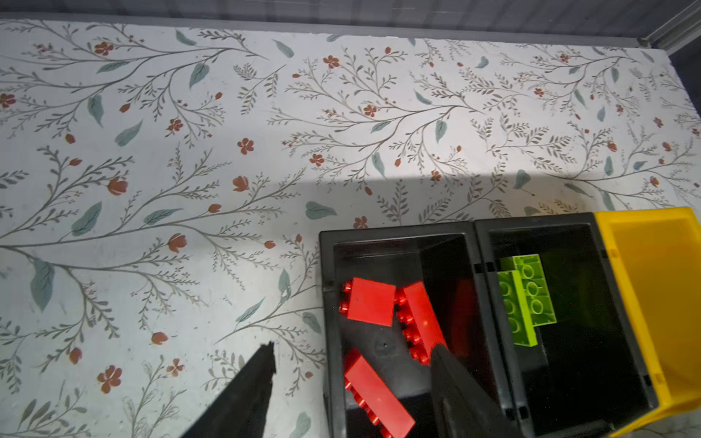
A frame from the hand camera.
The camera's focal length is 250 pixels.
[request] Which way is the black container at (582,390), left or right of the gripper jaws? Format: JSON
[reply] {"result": "right"}
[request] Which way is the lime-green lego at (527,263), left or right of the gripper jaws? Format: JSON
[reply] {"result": "right"}
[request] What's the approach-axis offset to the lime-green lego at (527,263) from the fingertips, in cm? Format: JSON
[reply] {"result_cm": 14.9}
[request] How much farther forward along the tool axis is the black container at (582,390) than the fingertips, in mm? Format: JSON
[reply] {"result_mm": 70}
